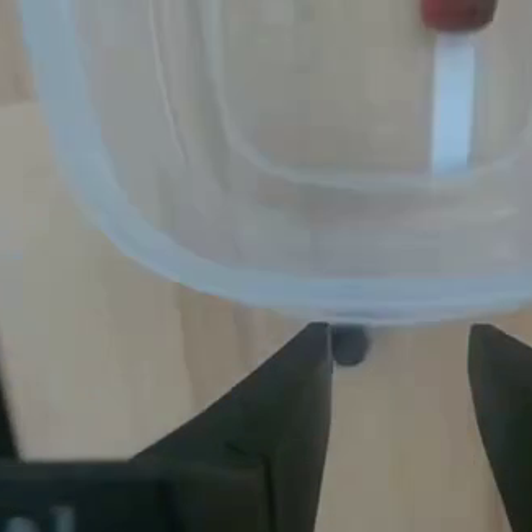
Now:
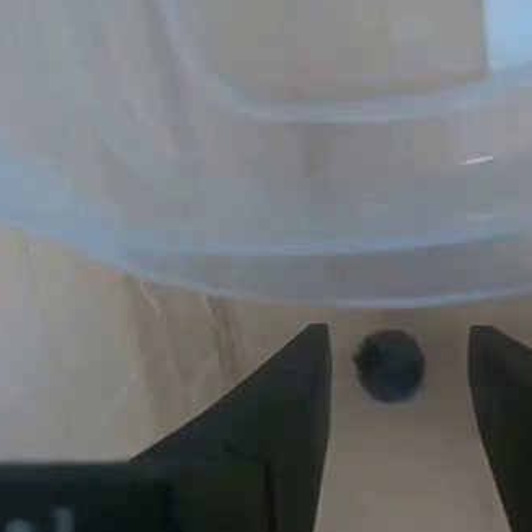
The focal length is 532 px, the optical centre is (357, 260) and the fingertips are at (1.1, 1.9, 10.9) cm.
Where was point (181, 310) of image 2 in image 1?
[214, 299]
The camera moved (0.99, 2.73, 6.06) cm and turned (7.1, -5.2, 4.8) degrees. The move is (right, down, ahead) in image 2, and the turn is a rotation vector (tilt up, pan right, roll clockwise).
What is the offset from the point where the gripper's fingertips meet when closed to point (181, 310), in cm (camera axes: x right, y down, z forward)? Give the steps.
Match in image 1: (214, 299)
Lens distortion: small
Corrected for the turn = (214, 299) rotated by (-7.1, 5.2, -4.8) degrees = (269, 375)
Disparity in x = 269 − 181 = 88 px
Pixels from centre = 269 − 357 = -88 px
Depth = (focal length × move right − pixels from centre × move ahead) / disparity = (532 × 0.99 − (-88) × 6.06) / 88 = (526.68 − (-533.28)) / 88 = 1059.96 / 88 = 12.0 cm
Right of the camera = (x − centre x) × depth / focal length = (181 − 357) × 12.0 / 532 = -4.0 cm
Down from the camera = (y − centre y) × depth / focal length = (310 − 260) × 12.0 / 532 = 1.1 cm
From the fingertips = (right, down, depth) − fingertips = (-4.0, 1.1, 12.0) − (1.1, 1.9, 10.9) = (-5.1, -0.8, 1.1) cm
Between the fingers? no
